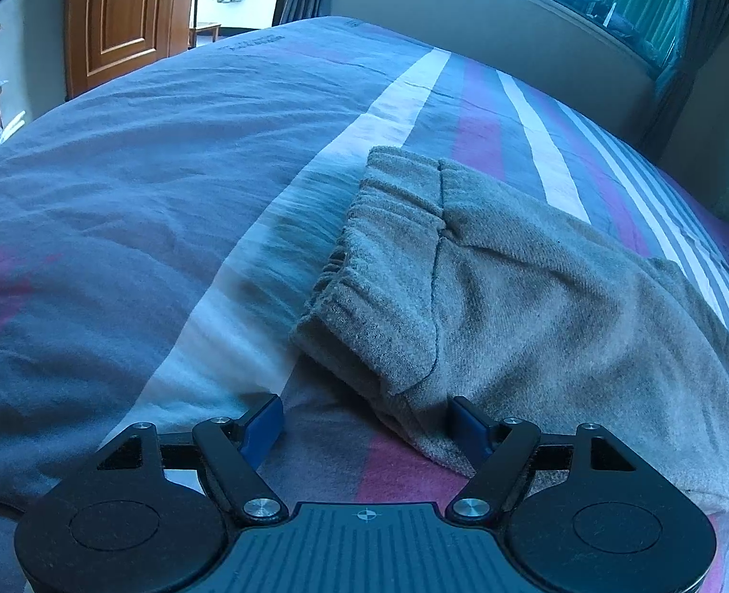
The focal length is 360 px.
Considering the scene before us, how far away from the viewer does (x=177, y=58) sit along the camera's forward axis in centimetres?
34.5

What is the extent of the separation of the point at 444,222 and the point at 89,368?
0.171 metres

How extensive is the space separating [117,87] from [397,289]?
388mm

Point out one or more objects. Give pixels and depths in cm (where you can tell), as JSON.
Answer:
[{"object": "grey pants", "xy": [501, 295]}, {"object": "striped bed", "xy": [129, 204], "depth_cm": 16.6}]

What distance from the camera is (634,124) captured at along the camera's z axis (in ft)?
4.225

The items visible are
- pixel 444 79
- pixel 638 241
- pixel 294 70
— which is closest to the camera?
pixel 638 241

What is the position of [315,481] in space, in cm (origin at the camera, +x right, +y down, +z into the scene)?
(-1.7, 6.4, 11.1)

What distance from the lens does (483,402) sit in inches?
4.91

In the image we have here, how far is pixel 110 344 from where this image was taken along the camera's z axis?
0.384 ft

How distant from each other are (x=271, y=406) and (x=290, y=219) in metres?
0.109

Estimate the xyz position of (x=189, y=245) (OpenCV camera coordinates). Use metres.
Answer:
(-0.086, -0.026, 0.159)

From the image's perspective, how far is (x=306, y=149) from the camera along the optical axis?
0.781 feet

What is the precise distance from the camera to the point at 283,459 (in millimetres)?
114

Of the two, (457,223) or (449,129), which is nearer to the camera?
(457,223)

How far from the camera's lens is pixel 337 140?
25.7cm

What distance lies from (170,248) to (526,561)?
0.179 metres

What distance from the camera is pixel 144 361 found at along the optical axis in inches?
4.68

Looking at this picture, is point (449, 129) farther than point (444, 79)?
No
